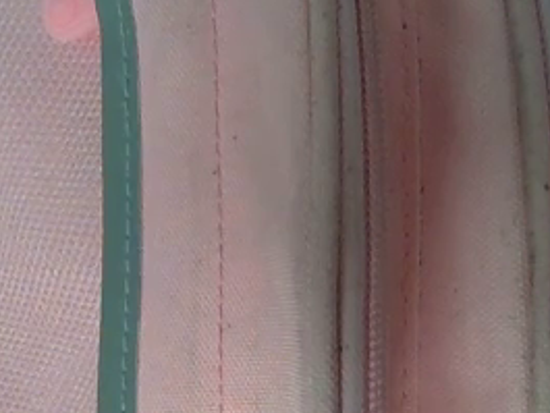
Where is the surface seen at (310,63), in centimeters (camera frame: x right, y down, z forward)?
(0.5, -2.3, 13.3)

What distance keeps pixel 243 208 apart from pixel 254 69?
0.023 m

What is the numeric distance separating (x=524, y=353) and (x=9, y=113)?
0.122 m

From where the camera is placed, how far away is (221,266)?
0.470 ft

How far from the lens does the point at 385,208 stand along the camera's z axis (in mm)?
135

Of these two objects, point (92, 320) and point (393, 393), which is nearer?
point (393, 393)

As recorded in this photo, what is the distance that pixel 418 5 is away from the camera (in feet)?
0.466

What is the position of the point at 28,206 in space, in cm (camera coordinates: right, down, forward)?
(-5.5, 0.0, 18.0)

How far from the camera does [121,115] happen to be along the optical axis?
15.9cm

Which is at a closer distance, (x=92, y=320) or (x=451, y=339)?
(x=451, y=339)

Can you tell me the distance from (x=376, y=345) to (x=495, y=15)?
0.056 m

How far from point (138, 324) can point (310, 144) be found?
50 mm

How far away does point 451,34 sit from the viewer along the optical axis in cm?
13.8

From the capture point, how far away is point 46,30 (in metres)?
0.177

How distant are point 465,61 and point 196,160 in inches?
1.92

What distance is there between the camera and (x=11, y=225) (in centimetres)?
18.3

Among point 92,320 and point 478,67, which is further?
point 92,320

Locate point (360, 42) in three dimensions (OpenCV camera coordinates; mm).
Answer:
(13, -26, 135)

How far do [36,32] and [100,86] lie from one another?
2.4 cm

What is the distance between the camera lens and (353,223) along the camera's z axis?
131 millimetres

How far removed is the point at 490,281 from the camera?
13.2 centimetres
